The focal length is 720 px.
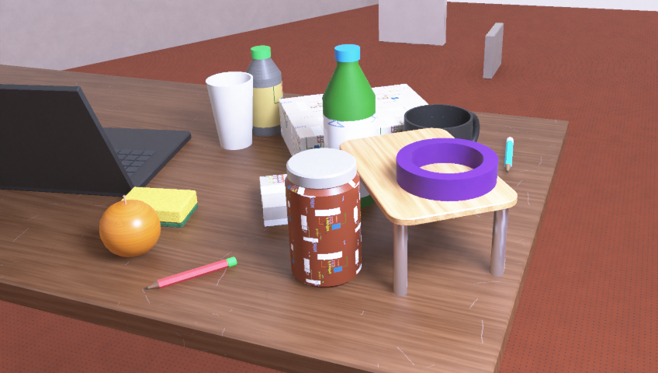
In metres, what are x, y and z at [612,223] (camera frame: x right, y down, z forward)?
(0.927, 0.120, 2.353)

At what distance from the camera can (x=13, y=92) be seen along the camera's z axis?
0.84m

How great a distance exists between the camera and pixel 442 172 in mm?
777

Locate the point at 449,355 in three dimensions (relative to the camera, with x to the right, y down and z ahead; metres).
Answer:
(0.110, 0.154, 0.657)

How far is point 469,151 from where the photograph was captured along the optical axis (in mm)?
777

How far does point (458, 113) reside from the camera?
0.98 meters

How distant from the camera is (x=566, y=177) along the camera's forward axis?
2663 mm

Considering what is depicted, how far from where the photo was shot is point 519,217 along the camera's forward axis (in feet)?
2.88

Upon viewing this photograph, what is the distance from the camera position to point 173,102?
4.269 ft

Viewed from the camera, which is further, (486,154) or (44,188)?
(44,188)

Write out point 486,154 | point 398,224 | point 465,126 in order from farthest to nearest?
point 465,126, point 486,154, point 398,224

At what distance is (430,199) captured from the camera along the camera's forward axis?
2.366 feet

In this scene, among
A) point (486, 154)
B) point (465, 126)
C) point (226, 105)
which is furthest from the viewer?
point (226, 105)

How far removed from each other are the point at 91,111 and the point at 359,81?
1.043 feet

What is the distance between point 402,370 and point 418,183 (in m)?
0.19

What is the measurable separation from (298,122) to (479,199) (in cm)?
37.9

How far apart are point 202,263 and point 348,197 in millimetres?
204

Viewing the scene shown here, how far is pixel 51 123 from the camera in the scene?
0.87m

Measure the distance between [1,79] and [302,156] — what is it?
38.87 inches

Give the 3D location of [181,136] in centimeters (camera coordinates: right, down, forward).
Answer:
(-23.0, -7.8, 112.5)

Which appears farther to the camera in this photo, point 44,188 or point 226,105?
point 226,105

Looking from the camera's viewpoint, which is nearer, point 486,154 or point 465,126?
point 486,154

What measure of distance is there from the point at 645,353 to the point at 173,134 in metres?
1.31
